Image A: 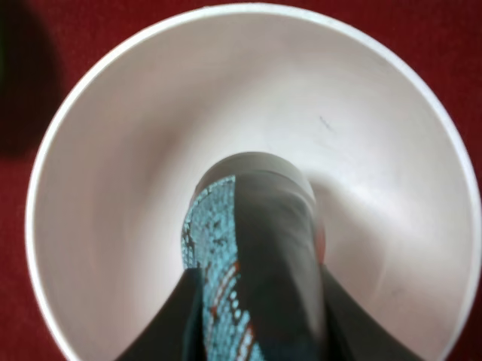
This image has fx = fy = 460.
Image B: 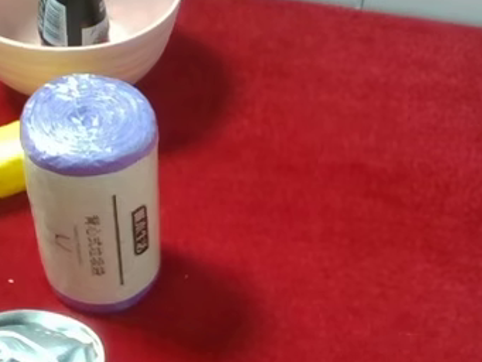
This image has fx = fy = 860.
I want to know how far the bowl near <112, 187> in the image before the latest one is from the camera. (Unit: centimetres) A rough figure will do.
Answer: The bowl near <112, 187> in the image before the latest one has a depth from the camera of 19 centimetres.
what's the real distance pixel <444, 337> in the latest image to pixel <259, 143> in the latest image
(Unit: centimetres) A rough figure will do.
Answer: The vector from pixel <444, 337> in the latest image to pixel <259, 143> in the latest image has a length of 18 centimetres.
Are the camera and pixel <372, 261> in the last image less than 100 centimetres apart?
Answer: yes
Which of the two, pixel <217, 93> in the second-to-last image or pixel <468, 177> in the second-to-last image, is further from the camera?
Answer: Between pixel <217, 93> in the second-to-last image and pixel <468, 177> in the second-to-last image, the object deeper in the scene is pixel <217, 93> in the second-to-last image.
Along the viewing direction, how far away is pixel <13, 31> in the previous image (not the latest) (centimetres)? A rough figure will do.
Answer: The range from the camera to pixel <13, 31> in the previous image (not the latest) is 23 centimetres.
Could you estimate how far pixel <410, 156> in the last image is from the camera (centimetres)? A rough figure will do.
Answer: Pixel <410, 156> in the last image is at a depth of 57 centimetres.
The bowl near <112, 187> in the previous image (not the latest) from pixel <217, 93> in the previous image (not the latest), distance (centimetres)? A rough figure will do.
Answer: In the real scene, the bowl near <112, 187> in the previous image (not the latest) and pixel <217, 93> in the previous image (not the latest) are separated by 6 centimetres, point to point.
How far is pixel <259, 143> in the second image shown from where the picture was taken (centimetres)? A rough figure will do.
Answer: The camera's distance to pixel <259, 143> in the second image shown comes out to 57 centimetres.
